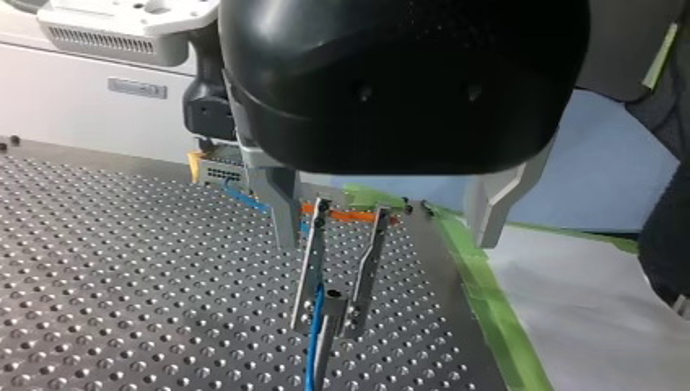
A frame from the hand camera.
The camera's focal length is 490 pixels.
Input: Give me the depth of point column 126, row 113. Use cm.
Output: Looks like 106.5 cm.
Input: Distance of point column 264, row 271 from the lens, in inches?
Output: Depth: 17.8 in.
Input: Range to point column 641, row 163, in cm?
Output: Point column 641, row 163 sits about 89.0 cm away.
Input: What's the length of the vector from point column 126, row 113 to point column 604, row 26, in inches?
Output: I get 41.0 in.
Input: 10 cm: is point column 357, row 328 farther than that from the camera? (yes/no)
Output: yes
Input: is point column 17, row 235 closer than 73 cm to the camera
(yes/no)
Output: yes
